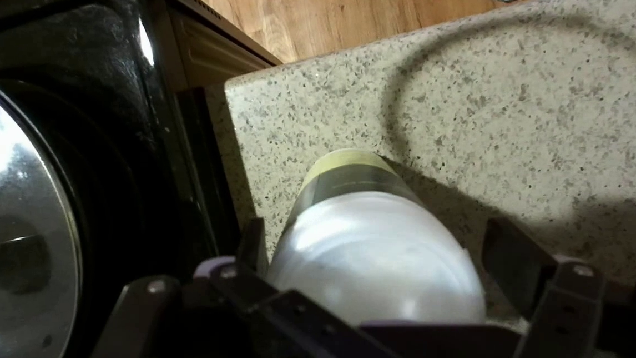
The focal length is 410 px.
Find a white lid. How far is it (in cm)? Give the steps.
Location: (369, 254)
Endpoints: (273, 258), (469, 256)
Apparent span = sqrt((469 - 273)**2 + (258 - 256)**2) = 196 px
Actual span ~ 7.0 cm
Depth = focal length * actual span / apparent span = 410 * 7.0 / 196 = 14.6 cm
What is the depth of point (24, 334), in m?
0.326
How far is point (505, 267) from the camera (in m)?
0.145
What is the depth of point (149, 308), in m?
0.100
